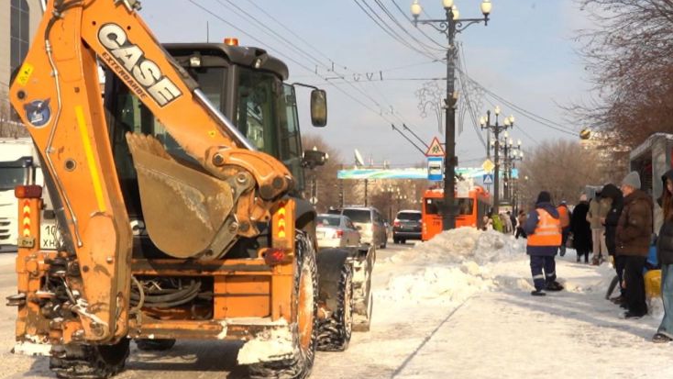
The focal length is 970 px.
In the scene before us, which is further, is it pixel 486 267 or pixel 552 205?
pixel 486 267

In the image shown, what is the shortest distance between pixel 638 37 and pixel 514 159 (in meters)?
53.7

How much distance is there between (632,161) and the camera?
22.4 metres

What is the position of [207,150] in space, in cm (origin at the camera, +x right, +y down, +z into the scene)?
(-95, -29, 713)

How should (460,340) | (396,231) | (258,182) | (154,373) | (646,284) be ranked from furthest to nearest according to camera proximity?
(396,231) → (646,284) → (460,340) → (154,373) → (258,182)

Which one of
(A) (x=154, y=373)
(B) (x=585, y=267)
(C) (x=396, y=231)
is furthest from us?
(C) (x=396, y=231)

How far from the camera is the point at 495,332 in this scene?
10776 mm

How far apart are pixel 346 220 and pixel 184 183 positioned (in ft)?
83.4

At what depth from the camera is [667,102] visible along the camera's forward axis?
2422cm

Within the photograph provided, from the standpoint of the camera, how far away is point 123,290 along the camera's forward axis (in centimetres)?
720

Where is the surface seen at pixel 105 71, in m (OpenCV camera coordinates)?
(-1.94, -1.00, 8.21)

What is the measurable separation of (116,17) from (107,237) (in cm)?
165

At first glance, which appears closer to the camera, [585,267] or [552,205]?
[552,205]

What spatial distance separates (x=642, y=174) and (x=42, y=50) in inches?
679

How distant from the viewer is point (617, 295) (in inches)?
574

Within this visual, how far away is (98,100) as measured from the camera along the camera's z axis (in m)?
7.35

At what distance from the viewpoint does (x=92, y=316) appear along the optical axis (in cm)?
707

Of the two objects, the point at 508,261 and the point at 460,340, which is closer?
the point at 460,340

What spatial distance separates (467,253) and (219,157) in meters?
20.9

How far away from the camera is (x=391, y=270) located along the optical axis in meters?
22.1

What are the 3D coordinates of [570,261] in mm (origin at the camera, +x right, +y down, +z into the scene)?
(6054, 1848, 24805)

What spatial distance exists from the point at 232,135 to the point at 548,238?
8.88m

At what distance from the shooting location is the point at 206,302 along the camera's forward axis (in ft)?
26.3
